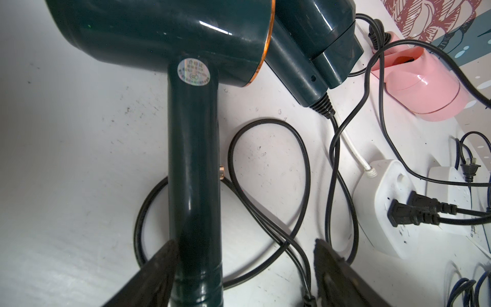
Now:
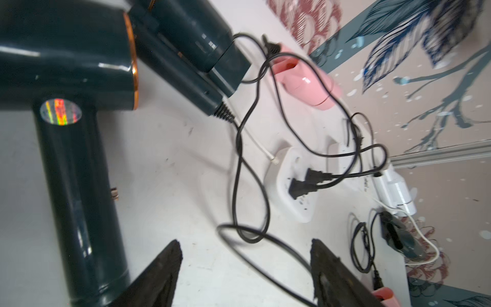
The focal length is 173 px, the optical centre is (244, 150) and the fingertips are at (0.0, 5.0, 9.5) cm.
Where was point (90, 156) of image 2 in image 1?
[209, 124]
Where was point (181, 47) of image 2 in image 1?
[289, 24]
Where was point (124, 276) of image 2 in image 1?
[219, 269]
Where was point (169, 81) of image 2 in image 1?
[271, 62]
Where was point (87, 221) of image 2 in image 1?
[199, 194]
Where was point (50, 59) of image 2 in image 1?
[200, 15]
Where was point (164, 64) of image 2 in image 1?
[272, 40]
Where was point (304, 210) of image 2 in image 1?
[403, 243]
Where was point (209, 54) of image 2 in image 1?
[322, 35]
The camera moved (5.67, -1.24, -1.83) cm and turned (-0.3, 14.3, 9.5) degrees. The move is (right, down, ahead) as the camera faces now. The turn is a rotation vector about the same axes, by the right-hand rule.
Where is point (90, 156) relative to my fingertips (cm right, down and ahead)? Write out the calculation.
In image 1: (209, 124)
Lens distortion: small
With the camera's turn undone = (209, 124) rotated by (0.3, -14.3, -9.5) degrees = (156, 131)
Shift in x = 156 - 90 = 66 px
Pixels from centre = 156 - 244 = -88 px
Depth = (focal length × move right - pixels from centre × move ahead) / shift = (173 × 5.67 - (-88) × (-1.83)) / 66 = (980.91 - 161.04) / 66 = 819.87 / 66 = 12.4 cm
Right of the camera = (x - centre x) × depth / focal length = (90 - 244) × 12.4 / 173 = -11.0 cm
Down from the camera = (y - centre y) × depth / focal length = (156 - 150) × 12.4 / 173 = 0.4 cm
Offset = (right, down, depth) - fingertips = (-11.0, 0.4, 12.4) - (0.0, 5.0, 9.5) = (-11.0, -4.6, 2.9) cm
If I closed now, would that point be between the fingertips? no
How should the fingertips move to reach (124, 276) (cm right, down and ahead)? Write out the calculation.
In image 1: (219, 269)
Lens distortion: small
With the camera's turn undone = (219, 269) rotated by (0.3, -14.3, -9.5) degrees = (194, 280)
Shift in x = 194 - 124 = 70 px
Pixels from centre = 194 - 244 = -50 px
Depth = (focal length × move right - pixels from centre × move ahead) / shift = (173 × 5.67 - (-50) × (-1.83)) / 70 = (980.91 - 91.5) / 70 = 889.41 / 70 = 12.7 cm
Right of the camera ≈ -8.8 cm
Down from the camera ≈ 8.7 cm
Offset = (right, down, depth) - fingertips = (-8.8, 8.7, 12.7) - (0.0, 5.0, 9.5) = (-8.8, 3.7, 3.2) cm
If I closed now, would that point be between the fingertips? no
